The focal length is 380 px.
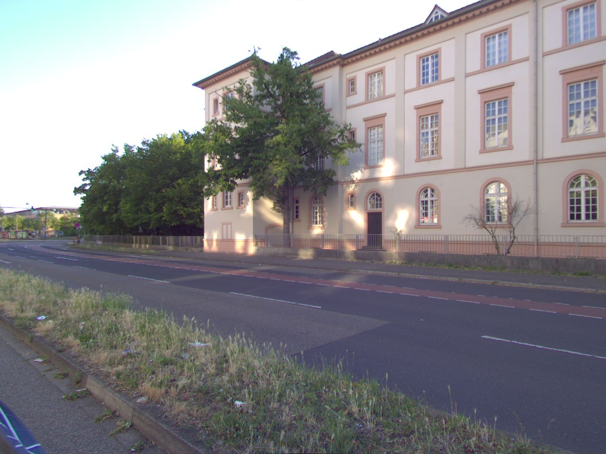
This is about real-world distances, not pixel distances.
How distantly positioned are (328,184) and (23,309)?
61.1ft

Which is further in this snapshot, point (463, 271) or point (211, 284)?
point (463, 271)

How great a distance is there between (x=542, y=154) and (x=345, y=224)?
11.7 meters

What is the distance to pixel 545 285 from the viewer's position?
11.3 metres

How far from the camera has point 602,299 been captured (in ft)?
30.2

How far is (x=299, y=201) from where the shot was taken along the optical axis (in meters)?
27.4

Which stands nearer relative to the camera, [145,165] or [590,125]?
[590,125]

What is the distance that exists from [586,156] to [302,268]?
13418mm

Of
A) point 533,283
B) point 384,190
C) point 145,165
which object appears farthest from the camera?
point 145,165

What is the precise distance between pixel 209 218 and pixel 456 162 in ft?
57.9

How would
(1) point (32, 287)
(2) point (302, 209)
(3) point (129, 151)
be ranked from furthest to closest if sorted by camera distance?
(3) point (129, 151), (2) point (302, 209), (1) point (32, 287)

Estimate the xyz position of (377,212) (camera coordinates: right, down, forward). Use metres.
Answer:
(4.67, -0.90, 23.55)

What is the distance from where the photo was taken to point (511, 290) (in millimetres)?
10755

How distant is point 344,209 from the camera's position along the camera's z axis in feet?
82.9

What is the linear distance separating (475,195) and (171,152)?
87.3 feet

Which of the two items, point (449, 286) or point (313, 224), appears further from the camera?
point (313, 224)

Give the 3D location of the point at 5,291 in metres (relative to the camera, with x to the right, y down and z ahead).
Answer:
(-6.06, 1.28, 7.67)

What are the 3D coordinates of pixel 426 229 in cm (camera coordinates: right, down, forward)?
(697, 16, 2138)

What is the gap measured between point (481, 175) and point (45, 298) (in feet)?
62.6

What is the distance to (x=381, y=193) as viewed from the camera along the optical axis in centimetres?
2334

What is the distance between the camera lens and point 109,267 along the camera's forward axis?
57.7ft

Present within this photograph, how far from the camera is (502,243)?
1862 centimetres

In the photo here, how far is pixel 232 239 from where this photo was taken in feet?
87.4
